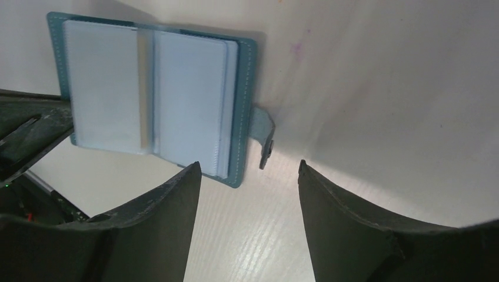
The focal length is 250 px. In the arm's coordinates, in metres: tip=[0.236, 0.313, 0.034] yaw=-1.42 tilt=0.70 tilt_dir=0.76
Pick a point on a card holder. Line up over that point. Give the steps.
Card holder: at (146, 94)
Where the gripper would land: (266, 154)
Error right in the image ≈ -0.093 m
Error up in the image ≈ 0.035 m
Image right, in the arm's axes = (cos(yaw), sin(yaw)) = (cos(-1.42), sin(-1.42)) = (0.150, -0.989)
Image up, in the arm's axes = (-sin(yaw), cos(yaw)) = (0.989, 0.150)
Move = error right × image right + error up × image up = -0.093 × (0.150, -0.989) + 0.035 × (0.989, 0.150) = (0.021, 0.097) m
New position = tip + move = (0.236, 0.313) + (0.021, 0.097) = (0.257, 0.410) m
Length of the move = √(0.021² + 0.097²) = 0.099 m
Lined up already (within 0.02 m)? 0.099 ≥ 0.02, so no
